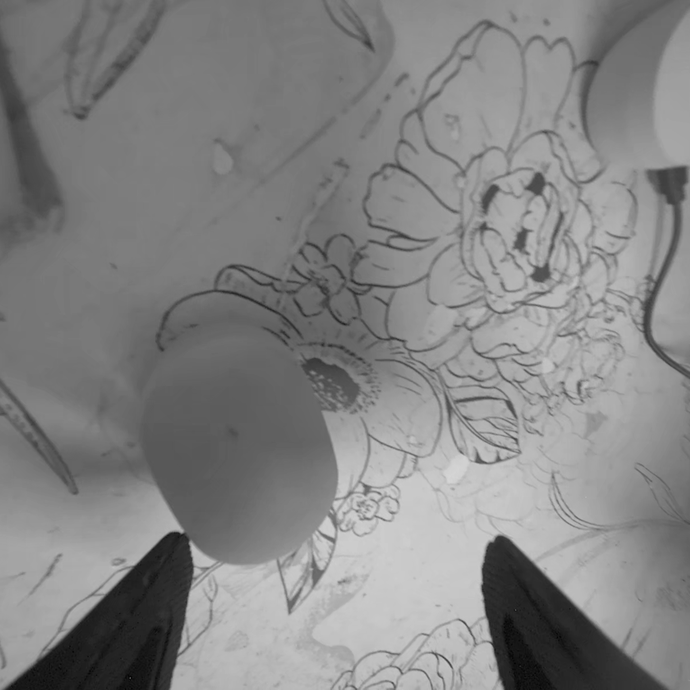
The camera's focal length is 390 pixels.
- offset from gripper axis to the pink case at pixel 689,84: Right 10 cm and up 10 cm
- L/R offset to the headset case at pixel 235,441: Left 2 cm
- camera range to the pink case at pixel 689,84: 11 cm
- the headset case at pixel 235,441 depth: 9 cm
